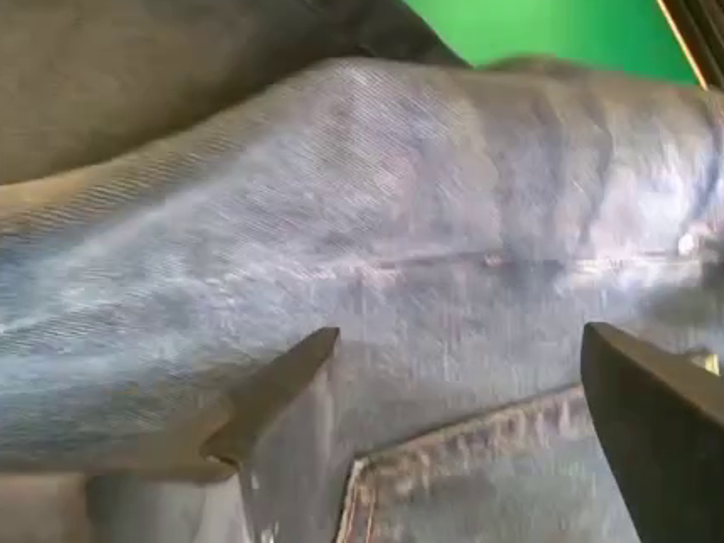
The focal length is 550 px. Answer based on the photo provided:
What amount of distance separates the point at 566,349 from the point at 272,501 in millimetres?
152

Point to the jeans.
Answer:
(510, 216)

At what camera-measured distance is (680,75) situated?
282mm

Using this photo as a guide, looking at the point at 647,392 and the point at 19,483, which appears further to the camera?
the point at 647,392

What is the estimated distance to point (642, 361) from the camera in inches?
3.24

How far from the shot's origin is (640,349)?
0.289 feet

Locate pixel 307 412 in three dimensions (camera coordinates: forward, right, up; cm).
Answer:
(8.1, -0.8, -2.1)

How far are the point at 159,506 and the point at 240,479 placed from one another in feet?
0.050

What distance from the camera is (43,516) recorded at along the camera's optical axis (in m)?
0.037

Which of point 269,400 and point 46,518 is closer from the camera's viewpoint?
point 46,518

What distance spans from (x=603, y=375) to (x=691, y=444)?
0.081 ft

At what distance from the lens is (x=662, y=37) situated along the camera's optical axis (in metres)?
0.285

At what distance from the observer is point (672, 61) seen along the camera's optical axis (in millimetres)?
283

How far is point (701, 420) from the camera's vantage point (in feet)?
0.215

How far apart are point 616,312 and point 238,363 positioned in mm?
137

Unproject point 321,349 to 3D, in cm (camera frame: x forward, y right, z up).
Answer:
(9.4, -0.7, -1.3)

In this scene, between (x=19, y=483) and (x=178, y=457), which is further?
(x=178, y=457)

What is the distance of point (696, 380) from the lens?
0.247 feet
